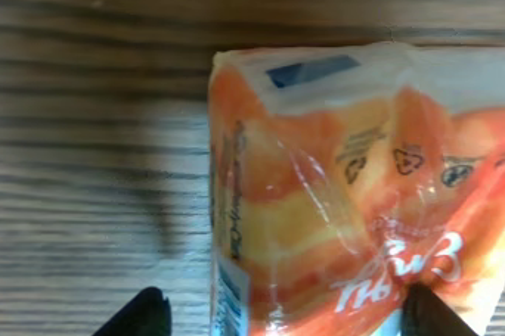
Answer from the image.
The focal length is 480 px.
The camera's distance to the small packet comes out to 3 inches.
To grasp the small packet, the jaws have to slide right.
